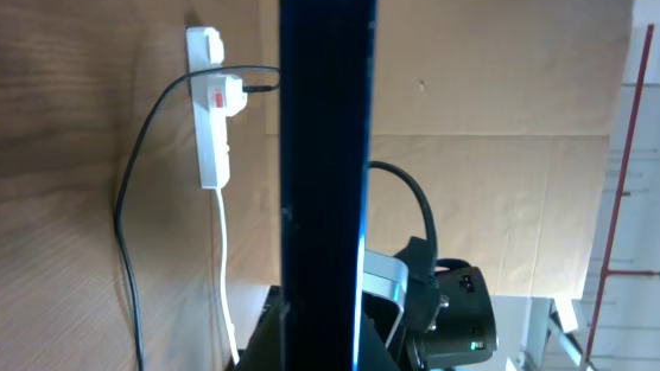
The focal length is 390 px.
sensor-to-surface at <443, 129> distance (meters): 0.9
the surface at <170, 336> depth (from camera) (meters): 0.4
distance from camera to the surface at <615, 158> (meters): 2.8
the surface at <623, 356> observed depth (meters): 3.2
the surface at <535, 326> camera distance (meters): 3.5
